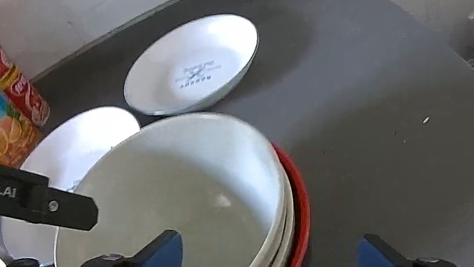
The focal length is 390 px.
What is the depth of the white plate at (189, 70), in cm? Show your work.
Actual size ≈ 17.2 cm
Opposite edges: (130, 106), (255, 28)
Size in the image = sqrt((255 - 130)^2 + (106 - 28)^2) = 147 px
Depth = focal length * actual size / size in the image = 390 * 17.2 / 147 = 45.6 cm
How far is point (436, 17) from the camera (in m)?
0.722
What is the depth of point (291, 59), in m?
0.446
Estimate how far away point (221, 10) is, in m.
0.570
